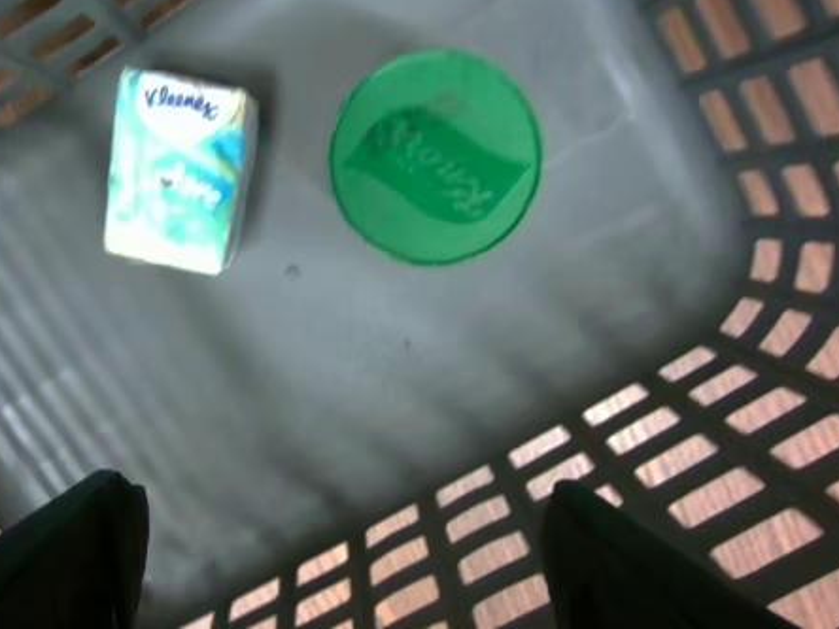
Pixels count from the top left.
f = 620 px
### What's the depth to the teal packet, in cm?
From the viewpoint of this photo, the teal packet is 23.9 cm away.

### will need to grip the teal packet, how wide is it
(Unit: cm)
Measured across, the teal packet comes to 5.4 cm.

